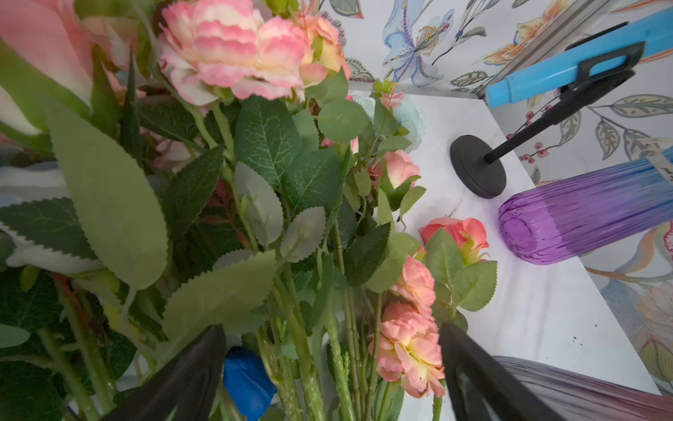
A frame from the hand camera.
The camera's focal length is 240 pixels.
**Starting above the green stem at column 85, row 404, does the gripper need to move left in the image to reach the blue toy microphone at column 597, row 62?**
No

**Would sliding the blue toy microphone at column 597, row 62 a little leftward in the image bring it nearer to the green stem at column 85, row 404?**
Yes

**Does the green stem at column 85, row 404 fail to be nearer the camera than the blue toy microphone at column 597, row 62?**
No

